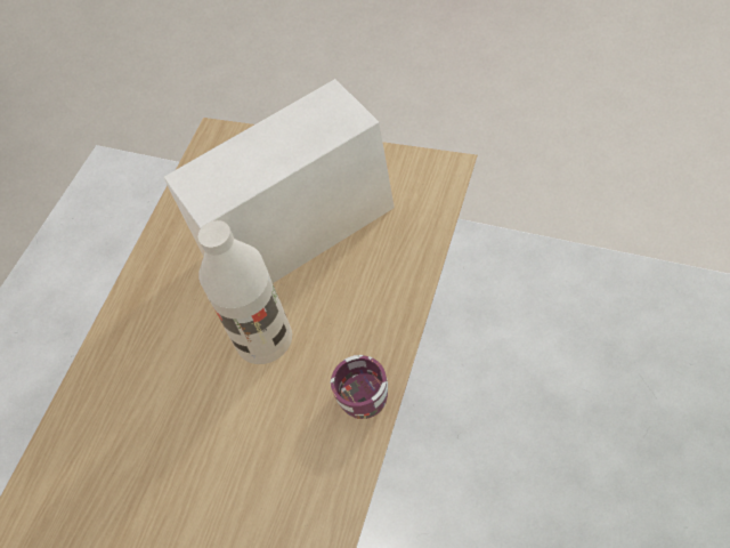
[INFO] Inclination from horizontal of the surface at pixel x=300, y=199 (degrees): 90
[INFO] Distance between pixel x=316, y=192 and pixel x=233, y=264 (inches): 6.2
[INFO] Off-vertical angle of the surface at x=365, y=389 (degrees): 90
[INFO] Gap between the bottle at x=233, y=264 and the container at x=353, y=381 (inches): 3.0
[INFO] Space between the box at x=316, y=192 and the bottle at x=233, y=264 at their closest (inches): 0.9
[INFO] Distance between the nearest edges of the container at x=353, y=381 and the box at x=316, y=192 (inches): 6.1
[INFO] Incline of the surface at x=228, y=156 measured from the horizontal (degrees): 0
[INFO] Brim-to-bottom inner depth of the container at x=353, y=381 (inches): 1.2
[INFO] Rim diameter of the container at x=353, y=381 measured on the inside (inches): 1.9
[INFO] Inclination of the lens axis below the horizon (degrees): 55
